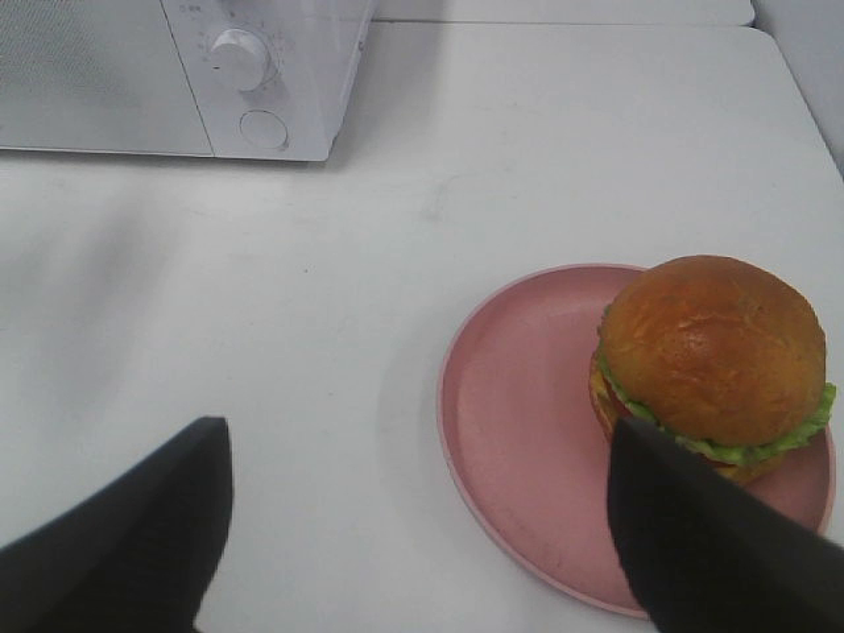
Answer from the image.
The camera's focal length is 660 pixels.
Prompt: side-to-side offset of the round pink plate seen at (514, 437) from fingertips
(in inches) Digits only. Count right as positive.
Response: 2.2

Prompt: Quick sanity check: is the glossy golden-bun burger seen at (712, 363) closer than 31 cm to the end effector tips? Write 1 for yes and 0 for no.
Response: 1

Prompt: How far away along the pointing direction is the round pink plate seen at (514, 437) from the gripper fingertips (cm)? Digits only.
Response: 21.7

